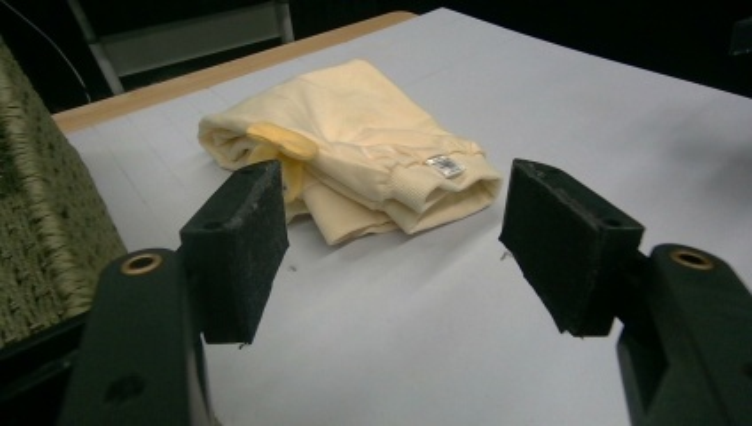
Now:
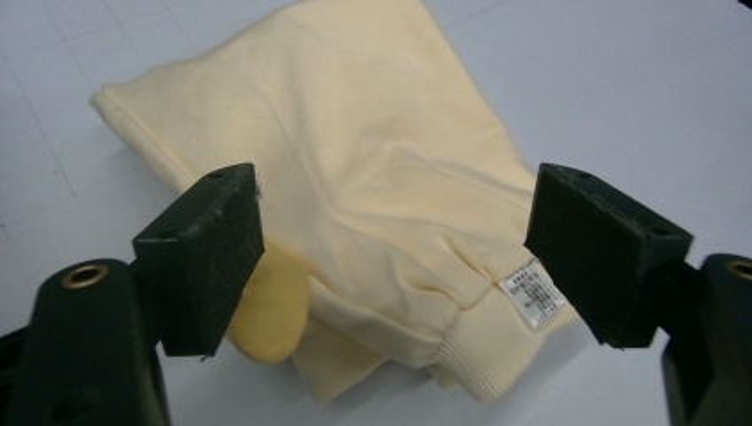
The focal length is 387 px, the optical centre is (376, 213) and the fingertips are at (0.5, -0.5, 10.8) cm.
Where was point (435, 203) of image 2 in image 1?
[387, 139]
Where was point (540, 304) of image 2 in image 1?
[449, 167]
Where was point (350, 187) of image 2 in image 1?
[340, 141]
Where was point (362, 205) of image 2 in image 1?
[347, 144]
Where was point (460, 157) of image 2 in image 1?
[404, 128]
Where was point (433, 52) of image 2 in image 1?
[383, 86]
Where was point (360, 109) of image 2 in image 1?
[343, 111]
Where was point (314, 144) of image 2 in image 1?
[319, 125]
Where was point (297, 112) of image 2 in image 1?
[308, 110]
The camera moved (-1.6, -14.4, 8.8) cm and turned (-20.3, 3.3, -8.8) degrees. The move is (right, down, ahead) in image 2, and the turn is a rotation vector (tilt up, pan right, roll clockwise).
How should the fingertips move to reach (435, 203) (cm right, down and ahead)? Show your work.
In image 1: (387, 139)
Lens distortion: small
With the camera's turn undone = (387, 139) rotated by (20.3, -3.3, 8.8) degrees = (389, -19)
Parallax in y = -19 - 203 = -222 px
Pixels from centre = -19 - 213 = -232 px
Depth = (focal length * move down - pixels from centre * move ahead) / parallax = (387 * (-14.4) - (-232) * 8.8) / (-222) = (-5572.8 - (-2041.6)) / (-222) = -3531.2 / (-222) = 15.9 cm
Right of the camera = (x - centre x) * depth / focal length = (435 - 376) * 15.9 / 387 = 2.4 cm
Down from the camera = (y - centre y) * depth / focal length = (203 - 213) * 15.9 / 387 = -0.4 cm
From the fingertips = (right, down, depth) - fingertips = (2.4, -0.4, 15.9) - (0.5, -0.5, 10.8) = (1.9, 0.1, 5.1) cm
Is that point where the fingertips would close? no
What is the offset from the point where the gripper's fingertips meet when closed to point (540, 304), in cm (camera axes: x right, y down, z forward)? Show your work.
In image 1: (449, 167)
Lens distortion: small
With the camera's turn undone = (449, 167) rotated by (20.3, -3.3, 8.8) degrees = (451, 29)
Parallax in y = 29 - 304 = -275 px
Pixels from centre = 29 - 213 = -184 px
Depth = (focal length * move down - pixels from centre * move ahead) / parallax = (387 * (-14.4) - (-184) * 8.8) / (-275) = (-5572.8 - (-1619.2)) / (-275) = -3953.6 / (-275) = 14.4 cm
Right of the camera = (x - centre x) * depth / focal length = (540 - 376) * 14.4 / 387 = 6.1 cm
Down from the camera = (y - centre y) * depth / focal length = (304 - 213) * 14.4 / 387 = 3.4 cm
From the fingertips = (right, down, depth) - fingertips = (6.1, 3.4, 14.4) - (0.5, -0.5, 10.8) = (5.6, 3.9, 3.6) cm
Is that point where the fingertips would close? no
